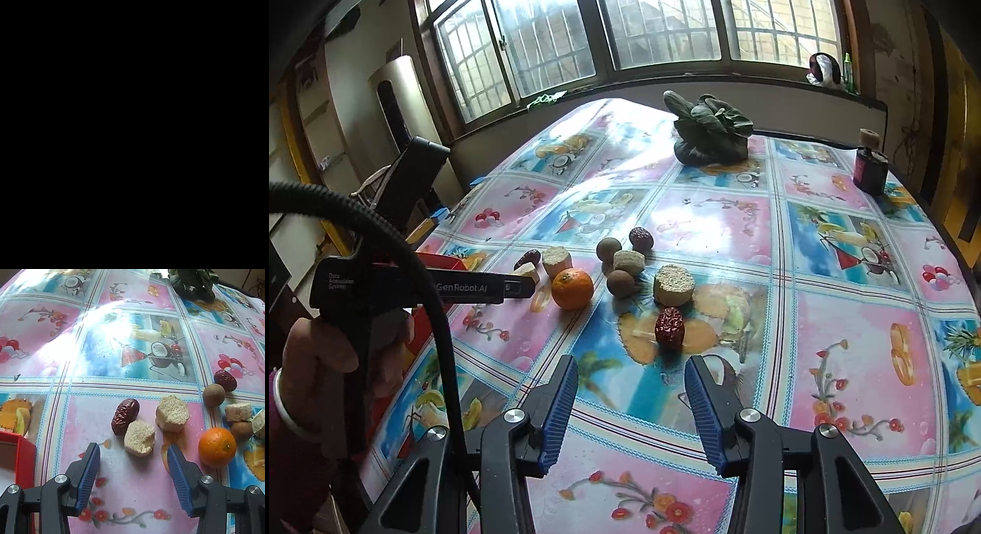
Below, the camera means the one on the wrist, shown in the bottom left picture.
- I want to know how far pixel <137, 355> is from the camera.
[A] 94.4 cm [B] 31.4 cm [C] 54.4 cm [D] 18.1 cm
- D
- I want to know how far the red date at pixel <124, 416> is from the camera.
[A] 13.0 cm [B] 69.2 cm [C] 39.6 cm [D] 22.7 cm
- A
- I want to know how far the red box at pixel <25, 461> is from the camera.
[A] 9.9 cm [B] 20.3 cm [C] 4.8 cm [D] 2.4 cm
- A
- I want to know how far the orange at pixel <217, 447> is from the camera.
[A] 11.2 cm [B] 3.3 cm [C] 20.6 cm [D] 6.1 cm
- A
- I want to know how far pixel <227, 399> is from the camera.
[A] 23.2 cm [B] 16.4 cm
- B
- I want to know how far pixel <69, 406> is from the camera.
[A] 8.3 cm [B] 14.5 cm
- B
